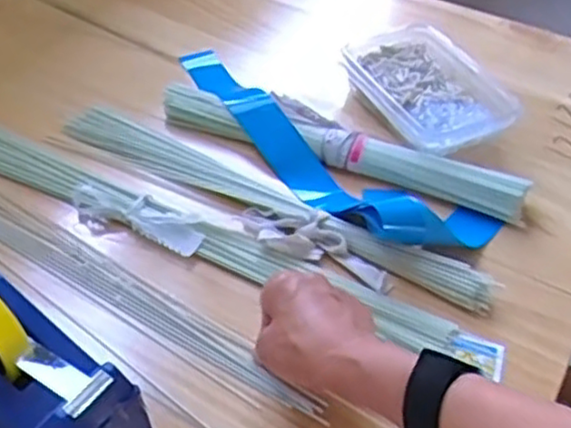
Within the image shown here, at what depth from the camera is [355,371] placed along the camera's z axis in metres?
0.42

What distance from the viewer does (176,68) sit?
80.8 centimetres

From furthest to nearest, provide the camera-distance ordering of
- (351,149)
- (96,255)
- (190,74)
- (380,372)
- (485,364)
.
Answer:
1. (190,74)
2. (351,149)
3. (96,255)
4. (485,364)
5. (380,372)

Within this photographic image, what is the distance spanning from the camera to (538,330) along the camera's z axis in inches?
22.44

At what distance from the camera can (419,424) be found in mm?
393

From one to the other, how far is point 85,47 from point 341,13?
1.038ft

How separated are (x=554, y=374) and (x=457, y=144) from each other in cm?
23.1

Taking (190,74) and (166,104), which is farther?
(190,74)

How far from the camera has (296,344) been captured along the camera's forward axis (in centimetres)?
45.0

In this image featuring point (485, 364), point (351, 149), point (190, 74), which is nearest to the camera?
point (485, 364)

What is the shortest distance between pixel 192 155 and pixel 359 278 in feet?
0.70

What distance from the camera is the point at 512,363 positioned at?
0.55 meters

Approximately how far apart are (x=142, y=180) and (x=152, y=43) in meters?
0.24

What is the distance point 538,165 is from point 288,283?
1.148ft

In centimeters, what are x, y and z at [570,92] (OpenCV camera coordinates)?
(31.0, -13.3, 79.5)

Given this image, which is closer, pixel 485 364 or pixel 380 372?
pixel 380 372

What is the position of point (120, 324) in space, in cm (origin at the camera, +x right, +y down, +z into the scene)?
(-12.9, 8.6, 56.0)

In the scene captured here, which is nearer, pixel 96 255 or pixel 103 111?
pixel 96 255

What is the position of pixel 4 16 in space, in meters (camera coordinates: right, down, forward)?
(-0.344, -0.242, 0.870)

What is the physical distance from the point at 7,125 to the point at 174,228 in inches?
10.01

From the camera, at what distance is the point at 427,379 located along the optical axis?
38.7 centimetres

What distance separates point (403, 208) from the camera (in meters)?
0.61

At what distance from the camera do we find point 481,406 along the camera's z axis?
0.37 meters
